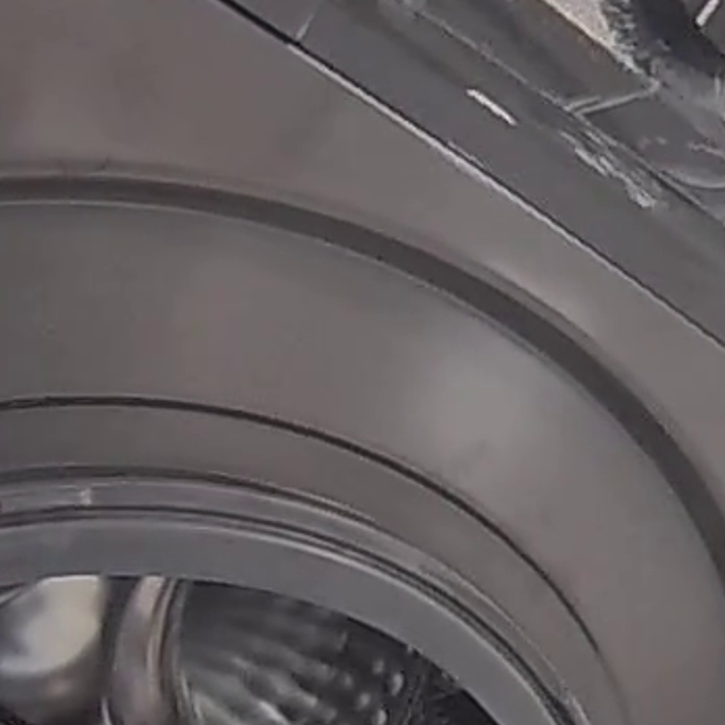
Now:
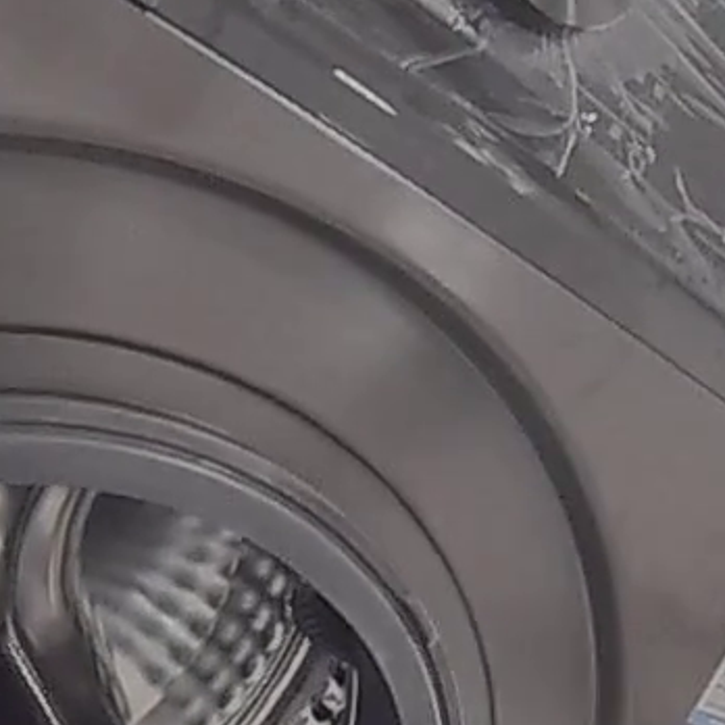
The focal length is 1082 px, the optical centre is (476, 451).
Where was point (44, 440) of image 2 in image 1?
[166, 526]
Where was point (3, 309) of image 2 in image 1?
[124, 378]
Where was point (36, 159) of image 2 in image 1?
[164, 210]
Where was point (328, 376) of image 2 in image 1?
[479, 452]
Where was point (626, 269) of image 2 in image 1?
out of view
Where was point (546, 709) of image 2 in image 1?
out of view
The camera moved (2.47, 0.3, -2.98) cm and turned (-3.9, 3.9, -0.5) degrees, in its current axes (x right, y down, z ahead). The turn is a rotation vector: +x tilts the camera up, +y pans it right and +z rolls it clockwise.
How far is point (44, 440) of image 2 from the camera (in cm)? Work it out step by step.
Match in image 1: (166, 526)
Lens distortion: too large to triangulate
Depth by eye ≈ 27.0 cm
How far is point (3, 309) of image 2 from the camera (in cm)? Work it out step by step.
Match in image 1: (124, 378)
Lens distortion: too large to triangulate
Depth by eye ≈ 26.1 cm
